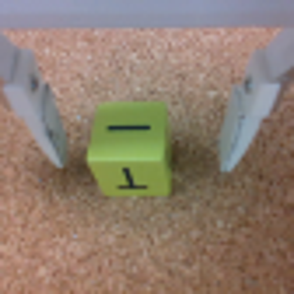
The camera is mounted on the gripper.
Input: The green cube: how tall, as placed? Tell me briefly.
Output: It stands 0.04 meters high.
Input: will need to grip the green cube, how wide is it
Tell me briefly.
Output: 0.03 meters, roughly.
